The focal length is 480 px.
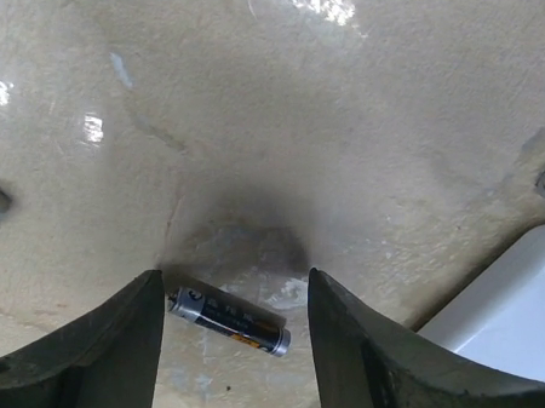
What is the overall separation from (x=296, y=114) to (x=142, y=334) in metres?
0.07

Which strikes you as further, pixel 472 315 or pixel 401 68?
pixel 472 315

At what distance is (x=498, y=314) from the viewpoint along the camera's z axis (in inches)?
6.01

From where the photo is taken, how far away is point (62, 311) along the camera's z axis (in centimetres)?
15.0

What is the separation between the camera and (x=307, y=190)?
144 millimetres

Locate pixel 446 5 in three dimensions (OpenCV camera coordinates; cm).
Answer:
(4.4, -5.1, 12.7)

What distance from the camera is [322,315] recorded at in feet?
0.40

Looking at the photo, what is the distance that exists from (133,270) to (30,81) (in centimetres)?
6.2

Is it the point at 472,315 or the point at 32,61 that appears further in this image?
the point at 472,315

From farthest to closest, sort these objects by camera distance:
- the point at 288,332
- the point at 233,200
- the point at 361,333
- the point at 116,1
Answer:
the point at 288,332
the point at 233,200
the point at 116,1
the point at 361,333

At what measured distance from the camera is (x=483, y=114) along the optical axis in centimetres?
14.1

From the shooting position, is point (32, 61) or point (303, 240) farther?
point (303, 240)

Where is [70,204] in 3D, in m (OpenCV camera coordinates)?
(-0.059, 0.000, 0.135)

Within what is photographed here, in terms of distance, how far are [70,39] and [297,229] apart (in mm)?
82

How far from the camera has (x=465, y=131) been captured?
143 millimetres

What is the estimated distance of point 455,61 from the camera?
0.438ft

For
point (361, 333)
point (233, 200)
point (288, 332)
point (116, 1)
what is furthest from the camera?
point (288, 332)

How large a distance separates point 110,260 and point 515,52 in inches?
5.13

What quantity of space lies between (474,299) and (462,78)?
0.07 metres

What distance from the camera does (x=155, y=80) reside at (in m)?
0.12

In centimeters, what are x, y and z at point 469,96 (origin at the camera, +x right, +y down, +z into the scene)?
(5.5, -3.0, 13.8)

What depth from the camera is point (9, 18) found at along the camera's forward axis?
11.2cm

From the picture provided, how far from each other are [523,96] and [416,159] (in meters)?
0.03
